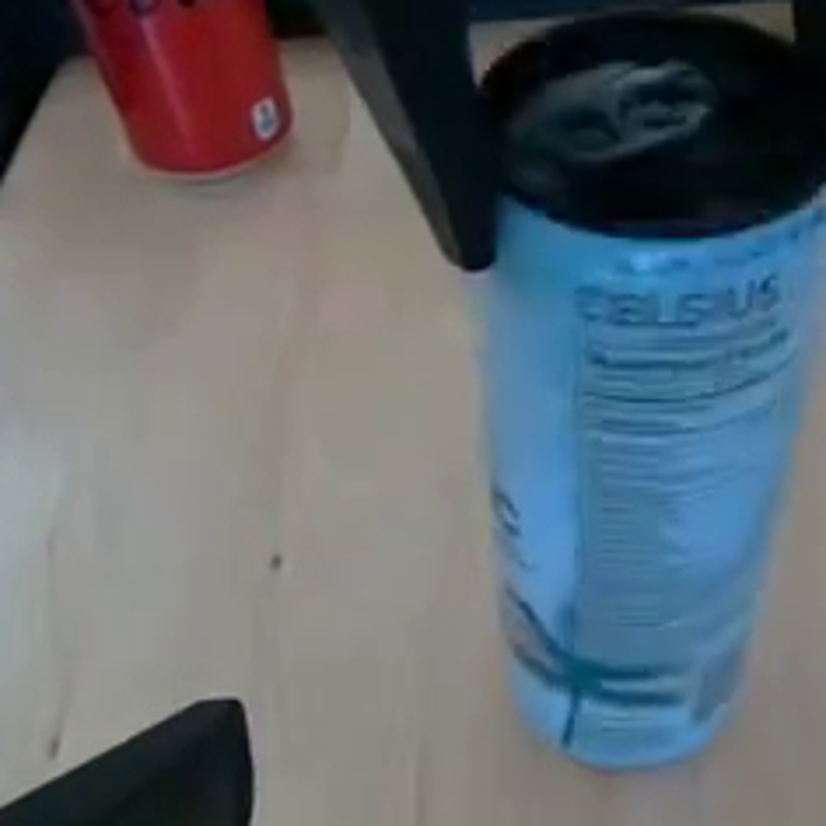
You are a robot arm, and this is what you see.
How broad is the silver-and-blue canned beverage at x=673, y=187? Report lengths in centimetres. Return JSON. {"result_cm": 5.1}
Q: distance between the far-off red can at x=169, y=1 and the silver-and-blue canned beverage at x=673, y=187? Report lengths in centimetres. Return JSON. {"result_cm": 30.7}
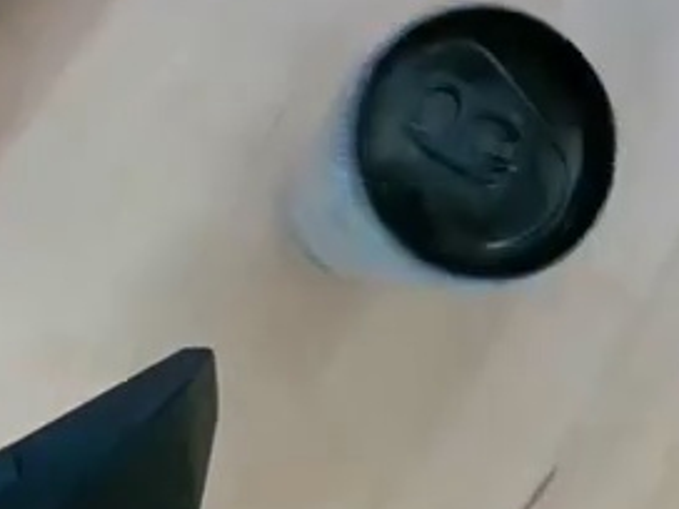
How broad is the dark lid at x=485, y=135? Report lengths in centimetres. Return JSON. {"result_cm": 5.2}
